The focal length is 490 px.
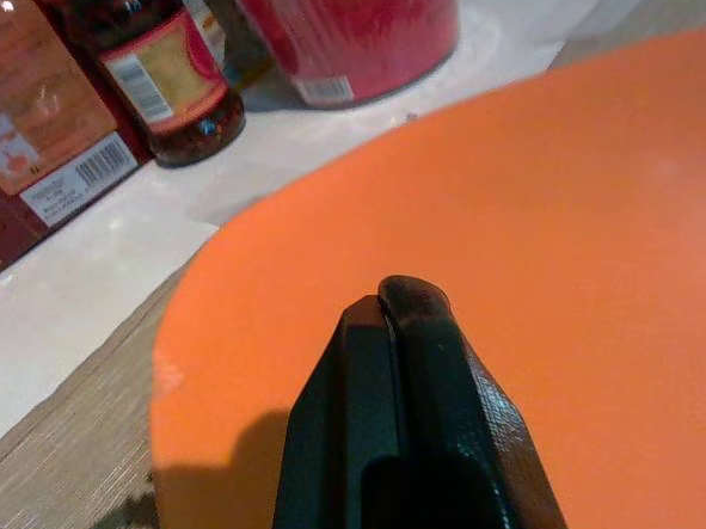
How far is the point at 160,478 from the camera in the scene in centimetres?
12.9

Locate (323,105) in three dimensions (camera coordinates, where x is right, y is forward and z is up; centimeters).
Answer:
(-1.7, 26.8, 8.8)

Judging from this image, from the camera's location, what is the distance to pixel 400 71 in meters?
0.247

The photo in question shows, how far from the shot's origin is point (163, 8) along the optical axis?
0.761 ft

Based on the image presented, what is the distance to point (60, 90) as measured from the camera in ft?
0.823

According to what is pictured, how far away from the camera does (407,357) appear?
0.069 m

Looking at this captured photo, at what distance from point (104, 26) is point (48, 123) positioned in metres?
0.065

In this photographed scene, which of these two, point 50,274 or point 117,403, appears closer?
point 117,403

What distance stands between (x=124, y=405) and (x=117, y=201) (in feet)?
0.506

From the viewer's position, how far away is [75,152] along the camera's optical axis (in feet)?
0.879

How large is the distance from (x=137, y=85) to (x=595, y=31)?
224 mm

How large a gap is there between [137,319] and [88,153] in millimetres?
133

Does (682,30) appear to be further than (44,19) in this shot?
No

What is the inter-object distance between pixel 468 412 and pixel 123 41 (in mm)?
245

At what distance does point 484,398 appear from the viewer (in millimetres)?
65

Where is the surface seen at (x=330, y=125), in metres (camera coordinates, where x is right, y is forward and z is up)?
(-0.012, 0.257, 0.074)

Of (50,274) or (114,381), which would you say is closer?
(114,381)

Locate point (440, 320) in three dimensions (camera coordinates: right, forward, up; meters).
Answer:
(0.013, 0.074, -0.008)

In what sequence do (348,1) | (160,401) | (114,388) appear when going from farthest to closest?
(348,1) → (114,388) → (160,401)

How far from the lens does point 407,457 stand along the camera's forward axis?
0.199ft

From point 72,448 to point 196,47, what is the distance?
0.198 metres

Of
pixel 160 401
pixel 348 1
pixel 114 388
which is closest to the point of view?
pixel 160 401

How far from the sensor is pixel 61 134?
25.9 centimetres
